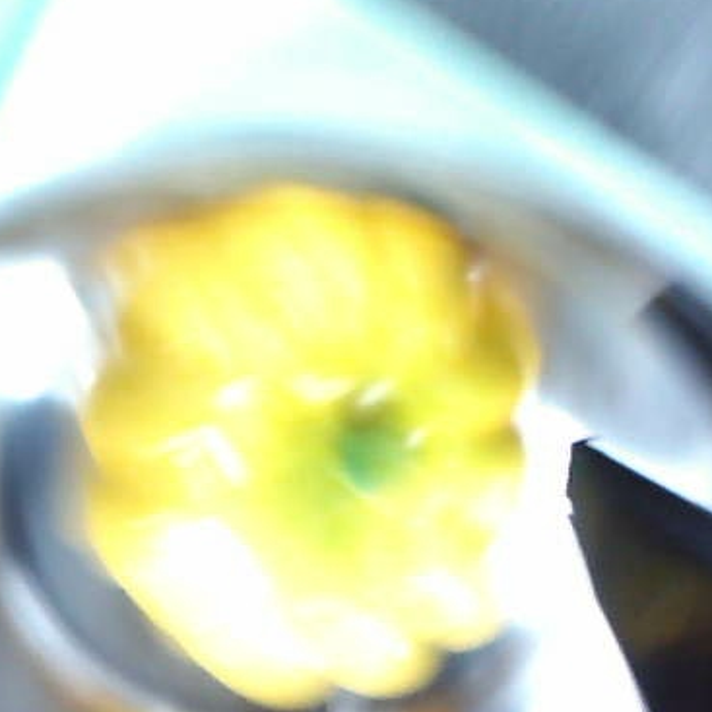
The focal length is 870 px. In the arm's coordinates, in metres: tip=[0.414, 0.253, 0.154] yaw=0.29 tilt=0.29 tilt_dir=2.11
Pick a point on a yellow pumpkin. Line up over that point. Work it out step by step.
Yellow pumpkin: at (309, 429)
Going straight down, the gripper lands at: (259, 438)
Offset right in the picture ≈ 0.009 m
Offset up in the picture ≈ 0.001 m
Picture right, in the arm's axes = (cos(yaw), sin(yaw)) = (cos(0.29), sin(0.29)) = (0.958, 0.286)
Picture up, in the arm's axes = (-sin(yaw), cos(yaw)) = (-0.286, 0.958)
Move = offset right * picture right + offset up * picture up = 0.009 * (0.958, 0.286) + 0.001 * (-0.286, 0.958) = (0.008, 0.004) m
Target = tip + move = (0.414, 0.253) + (0.008, 0.004) = (0.422, 0.257) m
Distance to move = sqrt(0.008^2 + 0.004^2) = 0.009 m
Lined up to begin with (within 0.02 m)? 0.009 < 0.02, so yes
